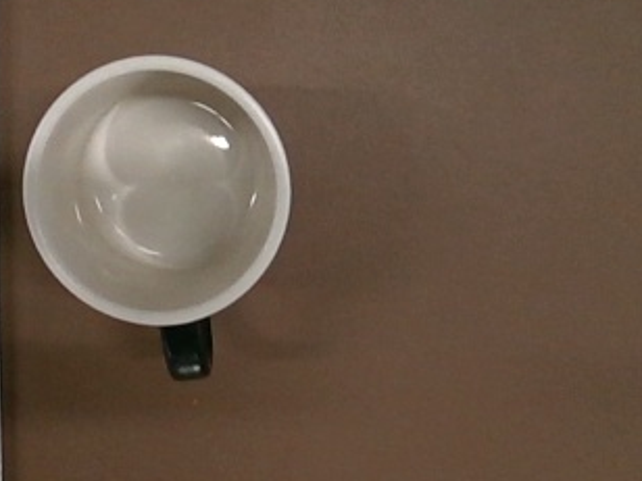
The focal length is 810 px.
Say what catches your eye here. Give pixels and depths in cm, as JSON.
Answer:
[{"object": "mug", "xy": [159, 192], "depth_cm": 36.3}]

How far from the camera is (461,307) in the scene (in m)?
0.386

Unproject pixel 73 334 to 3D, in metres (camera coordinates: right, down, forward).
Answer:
(-0.117, 0.044, 0.370)

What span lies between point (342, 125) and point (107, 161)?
0.352ft

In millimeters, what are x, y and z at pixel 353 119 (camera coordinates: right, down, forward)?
(13, -54, 369)

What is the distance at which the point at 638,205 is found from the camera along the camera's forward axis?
0.387 m

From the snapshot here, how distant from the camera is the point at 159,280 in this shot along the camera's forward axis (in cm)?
34.8

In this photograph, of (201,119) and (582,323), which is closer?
(201,119)

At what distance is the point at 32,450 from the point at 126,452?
0.046 meters

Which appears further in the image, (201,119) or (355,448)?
(355,448)

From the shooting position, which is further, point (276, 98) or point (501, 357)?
point (501, 357)

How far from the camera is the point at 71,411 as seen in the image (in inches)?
14.77

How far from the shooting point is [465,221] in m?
0.380

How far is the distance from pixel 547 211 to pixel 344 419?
0.134m

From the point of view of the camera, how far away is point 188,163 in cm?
36.2

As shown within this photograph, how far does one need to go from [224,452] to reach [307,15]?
0.681 ft

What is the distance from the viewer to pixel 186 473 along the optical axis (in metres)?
0.385

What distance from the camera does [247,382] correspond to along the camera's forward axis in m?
0.381
